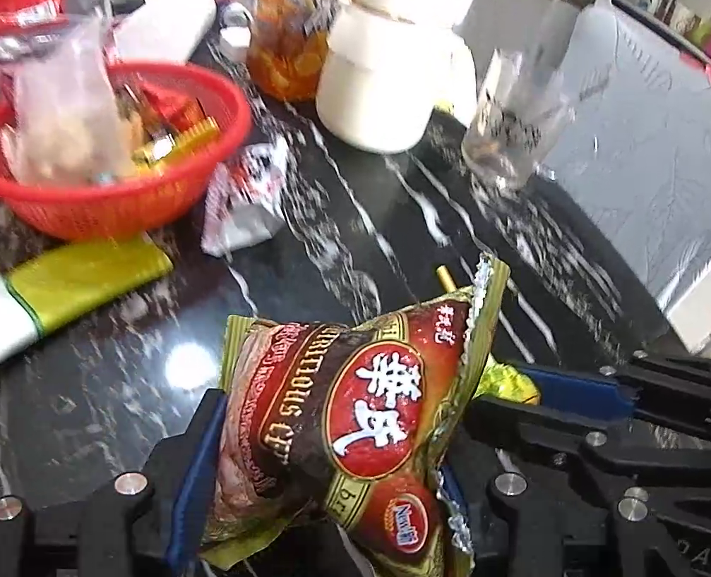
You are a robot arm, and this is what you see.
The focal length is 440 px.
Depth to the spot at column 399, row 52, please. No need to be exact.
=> 28 cm.
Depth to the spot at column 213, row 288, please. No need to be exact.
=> 23 cm.
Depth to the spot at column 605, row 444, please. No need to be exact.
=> 11 cm.
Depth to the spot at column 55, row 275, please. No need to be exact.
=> 19 cm.
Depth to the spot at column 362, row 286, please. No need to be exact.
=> 26 cm.
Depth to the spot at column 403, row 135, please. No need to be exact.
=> 34 cm.
